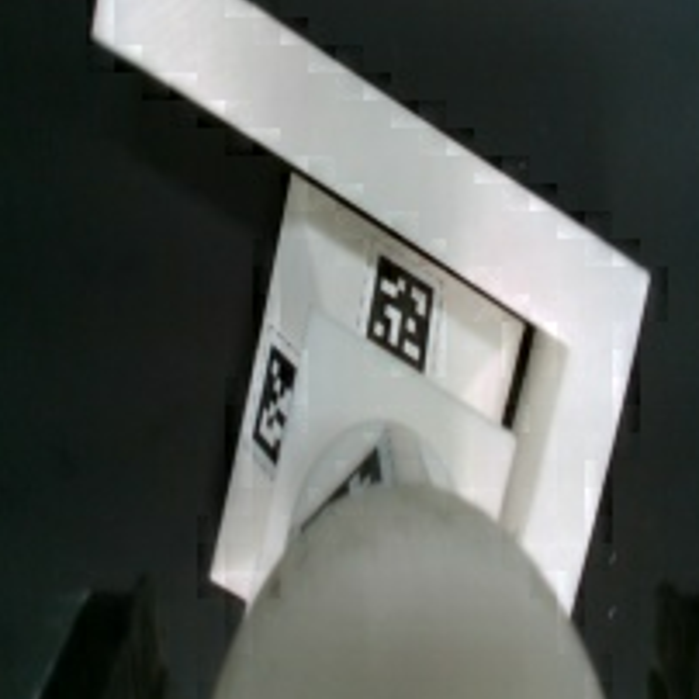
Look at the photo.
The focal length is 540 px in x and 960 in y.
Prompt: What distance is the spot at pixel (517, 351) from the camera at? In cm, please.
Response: 17.8 cm

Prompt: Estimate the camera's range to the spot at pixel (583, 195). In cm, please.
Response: 18.8 cm

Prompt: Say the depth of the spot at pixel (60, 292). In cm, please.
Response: 19.2 cm

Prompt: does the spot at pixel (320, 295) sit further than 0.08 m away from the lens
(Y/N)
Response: Y

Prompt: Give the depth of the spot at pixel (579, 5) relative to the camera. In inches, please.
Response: 7.2 in

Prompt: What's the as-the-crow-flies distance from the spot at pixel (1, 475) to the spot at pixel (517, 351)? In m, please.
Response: 0.180 m

